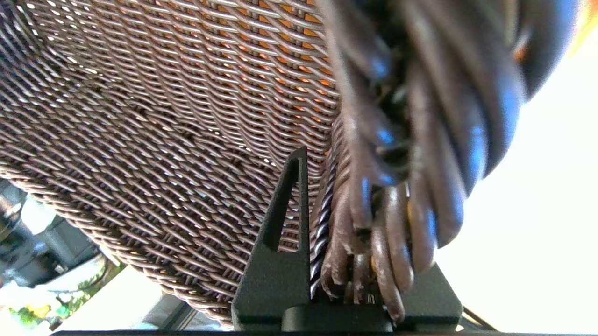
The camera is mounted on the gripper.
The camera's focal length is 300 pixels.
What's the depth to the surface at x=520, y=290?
approximately 35.8 centimeters
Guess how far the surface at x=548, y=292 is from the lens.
approximately 34.3 centimeters
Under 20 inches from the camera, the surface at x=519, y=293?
yes
